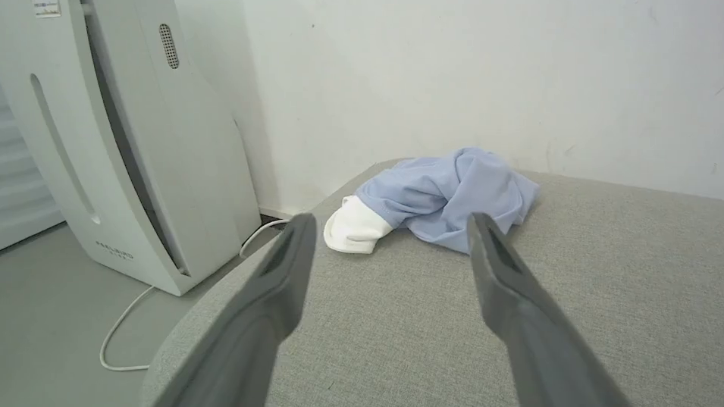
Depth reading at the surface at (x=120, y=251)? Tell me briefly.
Approximately 959 millimetres.

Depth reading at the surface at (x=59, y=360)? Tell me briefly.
Approximately 843 millimetres.

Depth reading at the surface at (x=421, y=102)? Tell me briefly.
Approximately 773 millimetres.

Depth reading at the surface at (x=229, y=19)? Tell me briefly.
Approximately 924 millimetres.

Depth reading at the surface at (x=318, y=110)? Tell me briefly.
Approximately 923 millimetres.

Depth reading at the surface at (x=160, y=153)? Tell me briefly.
Approximately 805 millimetres.

